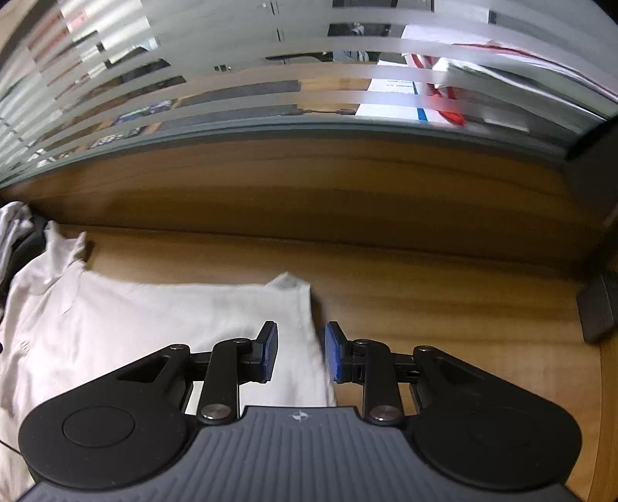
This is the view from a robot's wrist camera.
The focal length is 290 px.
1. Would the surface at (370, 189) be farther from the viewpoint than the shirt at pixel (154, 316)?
Nope
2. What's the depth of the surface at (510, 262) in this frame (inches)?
9.2 inches
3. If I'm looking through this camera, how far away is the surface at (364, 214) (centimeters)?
24.0 centimeters
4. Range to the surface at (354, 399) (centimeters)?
19.4 centimeters
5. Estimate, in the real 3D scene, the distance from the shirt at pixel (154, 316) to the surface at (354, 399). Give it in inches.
7.9 inches
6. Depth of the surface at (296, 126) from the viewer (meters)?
0.188 meters
